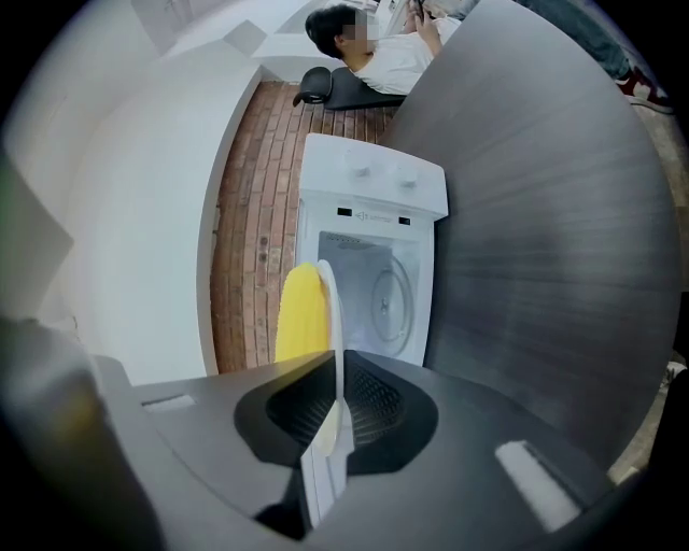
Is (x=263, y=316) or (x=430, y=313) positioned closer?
(x=430, y=313)

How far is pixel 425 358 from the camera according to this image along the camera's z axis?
27.9cm

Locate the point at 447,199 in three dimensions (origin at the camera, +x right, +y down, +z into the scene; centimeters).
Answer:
(18.4, -13.5, 24.8)

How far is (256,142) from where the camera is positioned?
613mm

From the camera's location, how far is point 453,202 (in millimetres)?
235

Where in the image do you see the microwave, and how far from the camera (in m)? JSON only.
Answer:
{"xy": [371, 205], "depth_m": 0.225}

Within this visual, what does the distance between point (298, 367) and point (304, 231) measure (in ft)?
0.599

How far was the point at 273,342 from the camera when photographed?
2.216ft

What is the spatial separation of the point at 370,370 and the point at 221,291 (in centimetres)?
77.9

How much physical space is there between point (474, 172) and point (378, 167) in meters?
0.154

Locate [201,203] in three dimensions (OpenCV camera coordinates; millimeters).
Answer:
(-542, -269, 471)

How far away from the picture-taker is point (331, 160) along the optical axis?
19.1 centimetres

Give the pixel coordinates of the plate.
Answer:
(333, 312)

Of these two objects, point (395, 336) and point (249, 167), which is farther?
point (249, 167)

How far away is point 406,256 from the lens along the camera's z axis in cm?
29.9

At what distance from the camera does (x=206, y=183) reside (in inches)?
18.40

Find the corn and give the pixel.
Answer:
(301,312)

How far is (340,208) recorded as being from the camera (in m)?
0.230

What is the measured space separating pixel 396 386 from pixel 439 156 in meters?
0.379

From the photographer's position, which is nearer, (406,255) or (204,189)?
(406,255)
